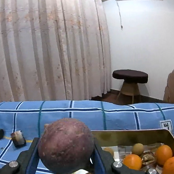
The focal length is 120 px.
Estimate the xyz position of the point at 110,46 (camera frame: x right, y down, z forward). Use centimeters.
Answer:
(48.8, -82.2, 239.3)

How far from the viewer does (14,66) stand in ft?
3.103

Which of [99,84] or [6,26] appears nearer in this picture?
[6,26]

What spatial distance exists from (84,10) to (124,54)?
43.94 inches

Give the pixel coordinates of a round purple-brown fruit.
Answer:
[65,146]

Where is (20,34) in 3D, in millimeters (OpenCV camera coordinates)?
(-593, -529, 965)

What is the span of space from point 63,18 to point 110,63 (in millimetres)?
1372

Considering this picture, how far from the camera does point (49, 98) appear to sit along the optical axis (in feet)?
4.305

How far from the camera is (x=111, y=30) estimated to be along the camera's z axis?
2.267 m

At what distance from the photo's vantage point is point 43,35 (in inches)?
45.68

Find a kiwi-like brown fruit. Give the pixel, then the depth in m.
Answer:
[138,148], 0.193 m

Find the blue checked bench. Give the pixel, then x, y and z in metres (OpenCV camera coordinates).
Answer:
[123, 116], at (0.082, 0.063, 0.259)

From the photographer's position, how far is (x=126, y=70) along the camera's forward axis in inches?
81.89

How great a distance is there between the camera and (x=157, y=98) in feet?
7.122

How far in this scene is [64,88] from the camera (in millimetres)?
1370

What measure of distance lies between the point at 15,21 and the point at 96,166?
4.183ft

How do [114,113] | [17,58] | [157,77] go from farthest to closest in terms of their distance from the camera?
1. [157,77]
2. [17,58]
3. [114,113]

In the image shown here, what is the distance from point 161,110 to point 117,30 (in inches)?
91.61

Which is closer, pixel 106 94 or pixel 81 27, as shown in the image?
pixel 81 27

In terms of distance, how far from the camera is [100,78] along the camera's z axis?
219.1cm
